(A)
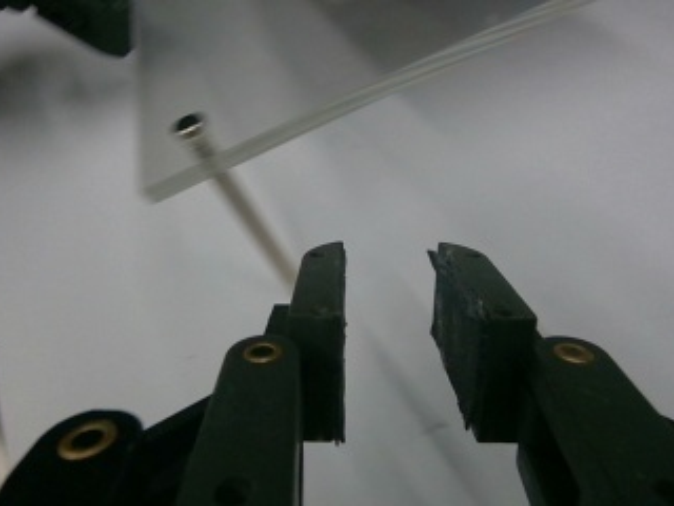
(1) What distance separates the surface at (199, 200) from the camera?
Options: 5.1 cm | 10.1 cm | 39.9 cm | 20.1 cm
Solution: 20.1 cm
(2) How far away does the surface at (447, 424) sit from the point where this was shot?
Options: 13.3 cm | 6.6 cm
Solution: 13.3 cm
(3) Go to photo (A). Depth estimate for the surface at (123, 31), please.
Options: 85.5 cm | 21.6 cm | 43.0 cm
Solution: 21.6 cm
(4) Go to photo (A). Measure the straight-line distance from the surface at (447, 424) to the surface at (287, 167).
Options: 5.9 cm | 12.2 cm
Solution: 12.2 cm
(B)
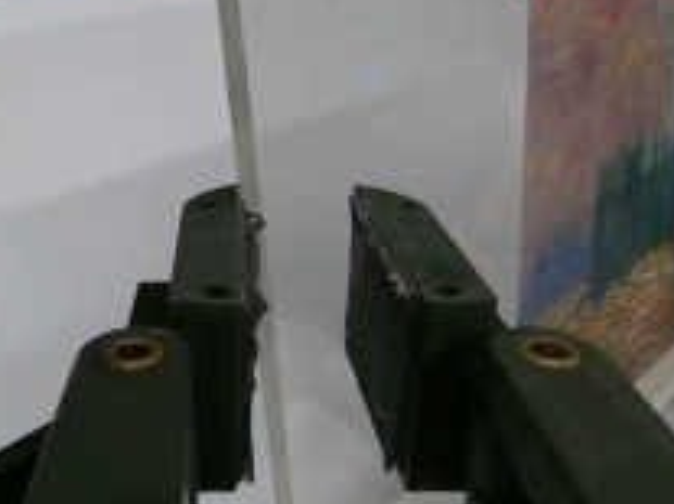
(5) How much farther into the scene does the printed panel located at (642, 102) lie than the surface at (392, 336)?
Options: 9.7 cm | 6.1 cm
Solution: 9.7 cm
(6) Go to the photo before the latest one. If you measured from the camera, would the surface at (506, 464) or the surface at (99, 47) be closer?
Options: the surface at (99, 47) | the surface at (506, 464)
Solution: the surface at (506, 464)
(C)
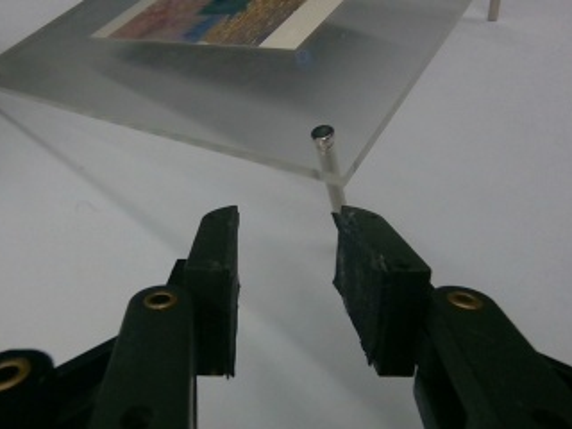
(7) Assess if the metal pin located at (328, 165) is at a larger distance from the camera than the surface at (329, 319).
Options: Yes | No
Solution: Yes
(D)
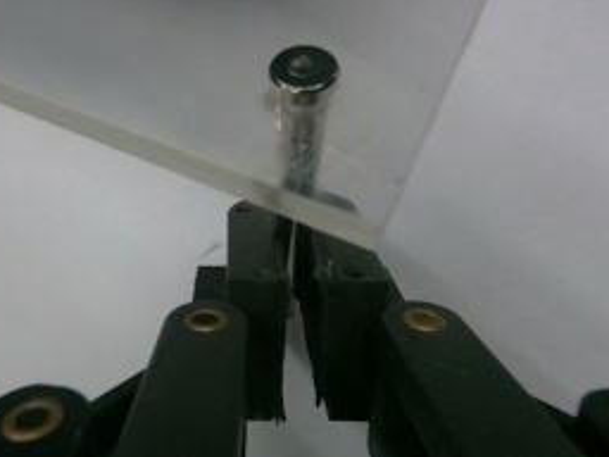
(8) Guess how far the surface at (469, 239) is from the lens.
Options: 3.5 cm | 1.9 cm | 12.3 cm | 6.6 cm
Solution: 12.3 cm
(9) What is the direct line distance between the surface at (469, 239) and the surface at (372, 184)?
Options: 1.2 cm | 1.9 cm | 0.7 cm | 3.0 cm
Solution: 3.0 cm
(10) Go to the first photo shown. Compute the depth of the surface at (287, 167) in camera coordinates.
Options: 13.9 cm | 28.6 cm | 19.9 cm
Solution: 19.9 cm
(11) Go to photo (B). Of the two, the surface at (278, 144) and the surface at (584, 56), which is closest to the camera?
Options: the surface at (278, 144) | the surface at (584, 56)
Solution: the surface at (278, 144)
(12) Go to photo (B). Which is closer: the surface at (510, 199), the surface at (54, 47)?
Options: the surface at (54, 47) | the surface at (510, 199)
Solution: the surface at (510, 199)
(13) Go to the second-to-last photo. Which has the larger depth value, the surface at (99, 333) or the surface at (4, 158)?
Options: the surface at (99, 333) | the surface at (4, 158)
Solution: the surface at (4, 158)
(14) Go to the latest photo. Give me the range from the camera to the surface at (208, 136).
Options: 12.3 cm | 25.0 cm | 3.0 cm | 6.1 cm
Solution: 12.3 cm
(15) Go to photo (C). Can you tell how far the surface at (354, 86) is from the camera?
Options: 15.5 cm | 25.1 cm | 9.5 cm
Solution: 25.1 cm
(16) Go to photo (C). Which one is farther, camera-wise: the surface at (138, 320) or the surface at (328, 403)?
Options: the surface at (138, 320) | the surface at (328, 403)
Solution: the surface at (328, 403)
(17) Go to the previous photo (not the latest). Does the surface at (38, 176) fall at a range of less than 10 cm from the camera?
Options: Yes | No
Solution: No
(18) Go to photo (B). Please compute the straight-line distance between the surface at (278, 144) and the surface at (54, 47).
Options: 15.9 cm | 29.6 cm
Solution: 29.6 cm
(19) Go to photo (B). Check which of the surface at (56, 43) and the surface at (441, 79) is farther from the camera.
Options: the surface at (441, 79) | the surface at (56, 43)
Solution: the surface at (56, 43)
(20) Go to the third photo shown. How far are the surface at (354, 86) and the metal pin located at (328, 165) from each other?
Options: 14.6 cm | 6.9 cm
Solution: 6.9 cm
